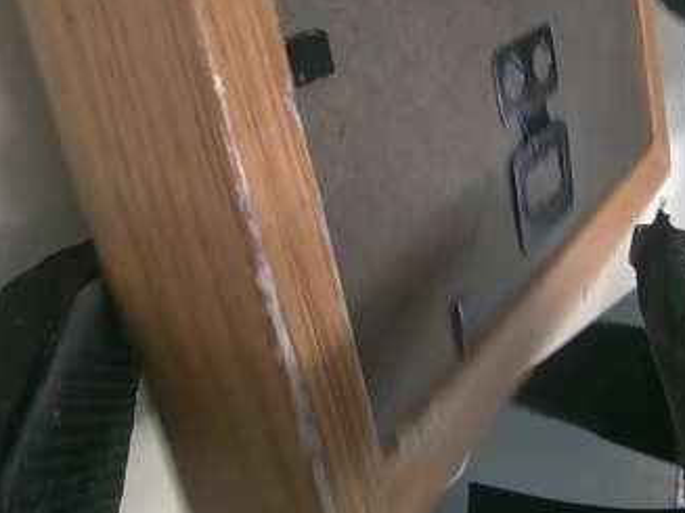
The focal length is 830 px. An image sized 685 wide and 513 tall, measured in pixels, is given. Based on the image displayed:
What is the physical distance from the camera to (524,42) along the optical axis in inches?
4.54

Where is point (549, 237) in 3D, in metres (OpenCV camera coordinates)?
(0.031, -0.003, 0.124)

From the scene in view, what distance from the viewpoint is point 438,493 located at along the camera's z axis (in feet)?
0.340

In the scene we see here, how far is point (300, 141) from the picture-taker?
0.076 metres

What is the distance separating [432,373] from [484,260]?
0.059 ft

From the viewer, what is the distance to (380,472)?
0.090 metres

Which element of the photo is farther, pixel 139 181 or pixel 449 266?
pixel 449 266

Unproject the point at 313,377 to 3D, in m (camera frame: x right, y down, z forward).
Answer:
(-0.003, 0.011, 0.075)

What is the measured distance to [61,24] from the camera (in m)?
0.069

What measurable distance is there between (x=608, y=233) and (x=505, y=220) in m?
0.043

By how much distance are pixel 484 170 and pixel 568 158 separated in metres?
0.028

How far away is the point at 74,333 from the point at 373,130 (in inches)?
1.39

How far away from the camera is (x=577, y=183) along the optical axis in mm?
134

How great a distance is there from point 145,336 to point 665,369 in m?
0.058

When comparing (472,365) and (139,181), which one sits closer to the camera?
(139,181)

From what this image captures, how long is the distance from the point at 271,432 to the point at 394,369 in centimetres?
2.2

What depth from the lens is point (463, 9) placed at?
10.1cm

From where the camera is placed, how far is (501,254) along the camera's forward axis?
0.373 ft

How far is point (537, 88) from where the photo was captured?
0.393 ft

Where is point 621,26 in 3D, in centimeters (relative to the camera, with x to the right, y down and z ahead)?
(5.1, -4.3, 15.0)

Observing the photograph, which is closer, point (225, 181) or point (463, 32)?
point (225, 181)
